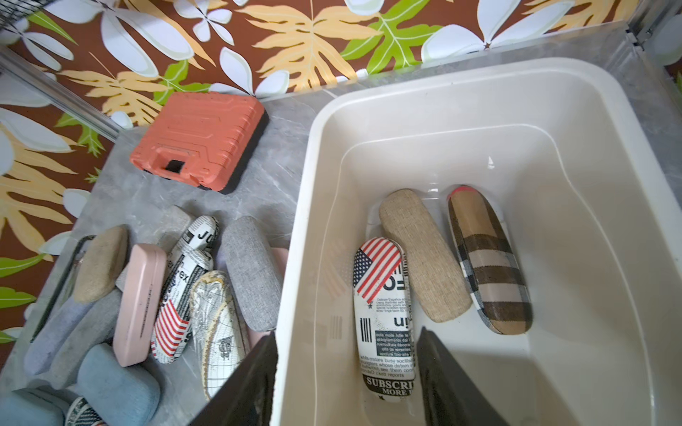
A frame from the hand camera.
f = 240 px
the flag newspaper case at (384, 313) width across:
0.062 m
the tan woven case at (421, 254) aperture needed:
0.052 m
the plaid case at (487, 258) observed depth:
0.249 m
